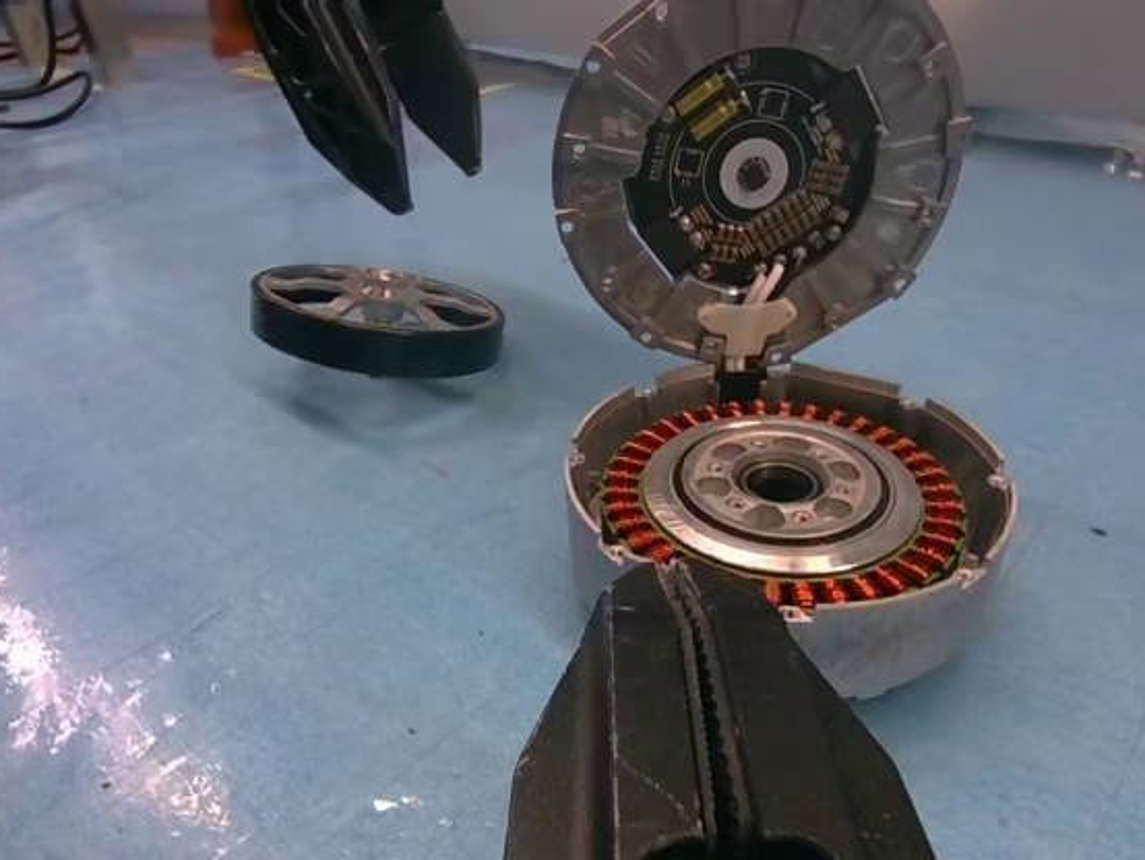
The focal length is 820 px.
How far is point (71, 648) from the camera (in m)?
0.192
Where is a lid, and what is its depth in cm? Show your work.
Position in the image: (757, 154)
Endpoints: (554, 181), (953, 181)
Size in the image = 953 - 554 = 399 px
Actual size ≈ 9.5 cm
Distance from the camera = focal length * actual size / size in the image = 820 * 9.5 / 399 = 19.5 cm
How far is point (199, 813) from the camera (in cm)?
15.6
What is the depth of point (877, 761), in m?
0.069
